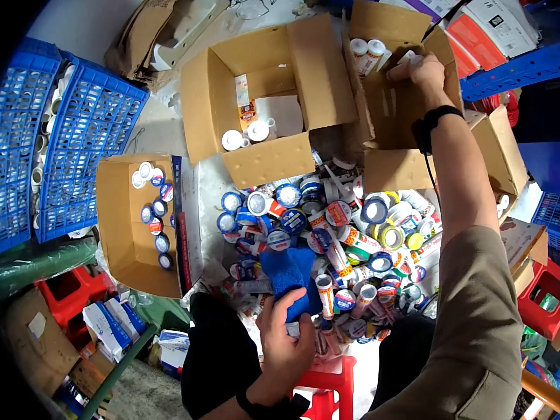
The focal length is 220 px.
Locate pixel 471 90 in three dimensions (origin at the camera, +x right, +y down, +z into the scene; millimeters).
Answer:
(555, -364, 371)

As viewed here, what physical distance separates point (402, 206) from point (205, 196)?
0.64 m

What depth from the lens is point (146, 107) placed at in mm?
691

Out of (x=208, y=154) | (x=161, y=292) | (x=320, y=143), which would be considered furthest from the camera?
(x=161, y=292)

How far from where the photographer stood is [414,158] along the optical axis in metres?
0.41

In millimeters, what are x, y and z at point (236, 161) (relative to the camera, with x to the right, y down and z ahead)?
(-96, -106, 462)

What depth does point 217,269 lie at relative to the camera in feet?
2.48

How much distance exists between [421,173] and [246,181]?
41.6cm

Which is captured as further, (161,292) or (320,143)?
(161,292)

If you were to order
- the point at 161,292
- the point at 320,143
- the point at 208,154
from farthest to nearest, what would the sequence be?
the point at 161,292 → the point at 320,143 → the point at 208,154

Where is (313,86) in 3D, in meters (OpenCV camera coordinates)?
(0.062, -0.253, 0.385)

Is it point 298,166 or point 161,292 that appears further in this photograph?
point 161,292

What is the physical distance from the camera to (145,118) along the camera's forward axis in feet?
2.28

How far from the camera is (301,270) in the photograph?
328 millimetres

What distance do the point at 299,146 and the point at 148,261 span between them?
0.78m

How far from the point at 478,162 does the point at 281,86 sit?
0.60 m

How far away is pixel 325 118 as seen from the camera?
39.7 centimetres

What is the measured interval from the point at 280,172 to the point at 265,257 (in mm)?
202

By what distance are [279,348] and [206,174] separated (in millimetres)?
619

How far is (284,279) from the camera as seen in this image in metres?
0.30

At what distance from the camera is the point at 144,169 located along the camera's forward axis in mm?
692

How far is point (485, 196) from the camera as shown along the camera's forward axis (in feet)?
0.56

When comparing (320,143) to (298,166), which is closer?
(298,166)
